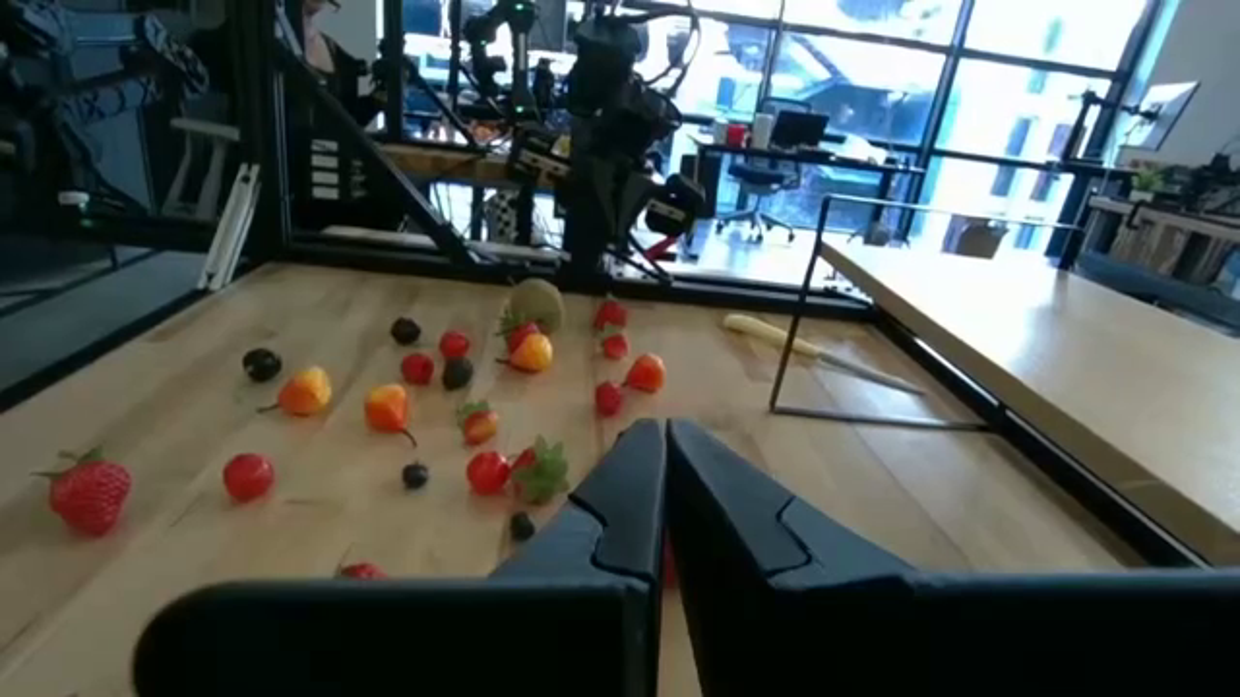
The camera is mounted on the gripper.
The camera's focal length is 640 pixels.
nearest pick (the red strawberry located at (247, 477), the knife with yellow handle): the red strawberry
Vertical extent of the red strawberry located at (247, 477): 0.8in
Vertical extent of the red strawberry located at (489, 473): 0.8in
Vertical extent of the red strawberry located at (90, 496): 1.2in
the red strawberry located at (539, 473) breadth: 1.2in
